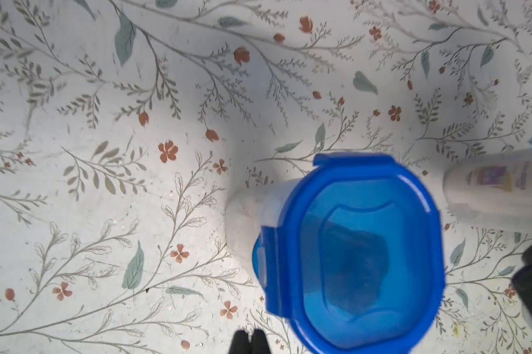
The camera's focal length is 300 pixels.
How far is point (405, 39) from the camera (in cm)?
32.2
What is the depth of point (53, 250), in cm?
22.0
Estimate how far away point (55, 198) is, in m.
0.222
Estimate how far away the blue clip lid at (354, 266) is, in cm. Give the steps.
Real size ≈ 8.1 cm
Edges: (300, 339), (418, 180)
Apparent size = sqrt((418 - 300)^2 + (339 - 180)^2) = 198 px
Depth = focal length * real size / apparent size = 300 * 8.1 / 198 = 12.3 cm
